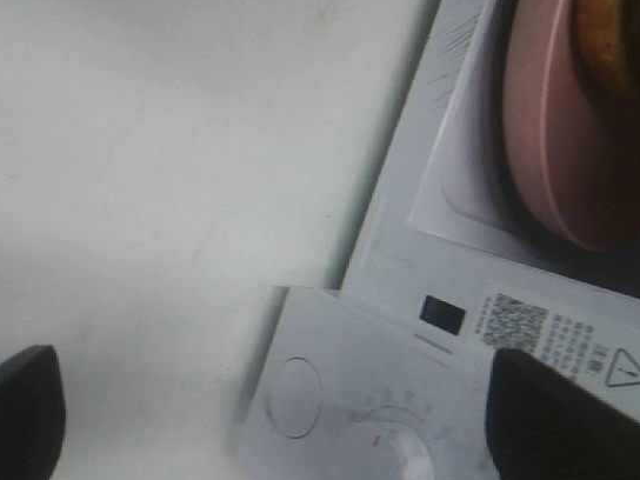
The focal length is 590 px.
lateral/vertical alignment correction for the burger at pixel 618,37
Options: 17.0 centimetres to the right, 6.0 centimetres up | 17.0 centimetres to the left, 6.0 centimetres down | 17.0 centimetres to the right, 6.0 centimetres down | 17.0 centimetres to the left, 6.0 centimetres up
17.0 centimetres to the right, 6.0 centimetres up
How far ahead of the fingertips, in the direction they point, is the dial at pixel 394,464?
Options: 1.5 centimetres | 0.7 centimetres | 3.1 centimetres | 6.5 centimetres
6.5 centimetres
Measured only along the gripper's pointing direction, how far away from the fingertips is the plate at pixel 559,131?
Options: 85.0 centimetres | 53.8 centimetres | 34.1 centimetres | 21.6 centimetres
21.6 centimetres
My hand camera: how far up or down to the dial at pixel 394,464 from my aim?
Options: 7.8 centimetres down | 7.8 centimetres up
7.8 centimetres down
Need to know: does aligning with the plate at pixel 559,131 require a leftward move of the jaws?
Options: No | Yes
No
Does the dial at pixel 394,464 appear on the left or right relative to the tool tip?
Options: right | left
right
